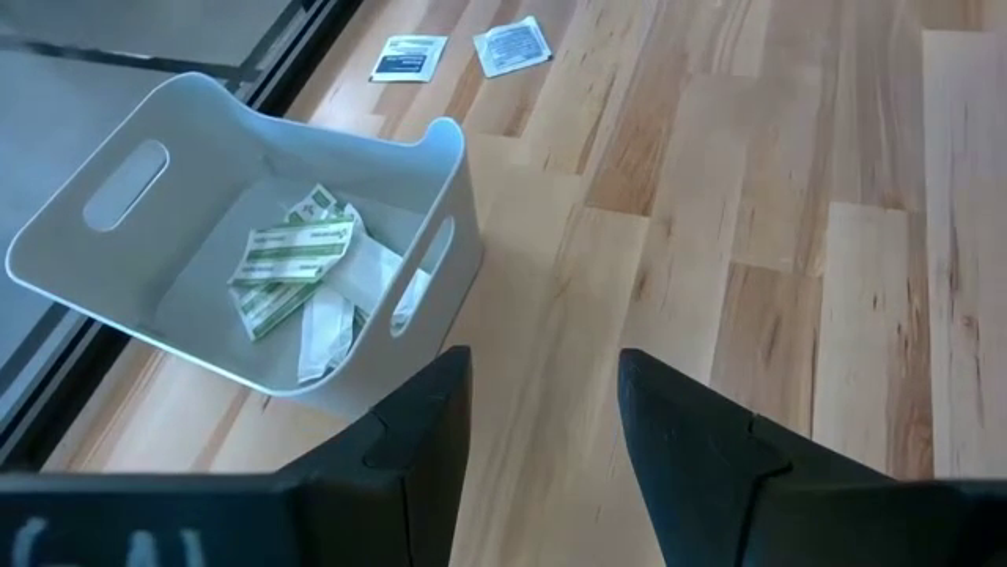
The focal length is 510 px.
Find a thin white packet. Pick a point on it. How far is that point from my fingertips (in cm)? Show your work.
Where the fingertips would meet: pixel (554, 377), depth ≈ 11.0 cm
Thin white packet: pixel (512, 48), depth ≈ 37.1 cm
Ahead = object depth − fingertip depth = 37.1 − 11.0 = 26.1 cm
Right of the fingertips ≈ -0.6 cm
Down from the fingertips ≈ -19.5 cm
Straight-line distance = √(ahead² + right² + down²) = √(26.1² + (-0.6)² + (-19.5)²) = 32.6 cm
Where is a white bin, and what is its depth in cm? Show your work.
Pixel: (128, 249)
Edge pixels: (103, 144), (462, 302)
Apparent size = √((462 − 103)² + (302 − 144)²) = 392 px
Real size ≈ 20.5 cm
Depth = focal length × real size ÷ apparent size = 510 × 20.5 ÷ 392 = 26.7 cm
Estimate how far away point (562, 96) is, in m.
0.339
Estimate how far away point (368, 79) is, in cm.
38.1
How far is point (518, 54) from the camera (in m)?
0.367
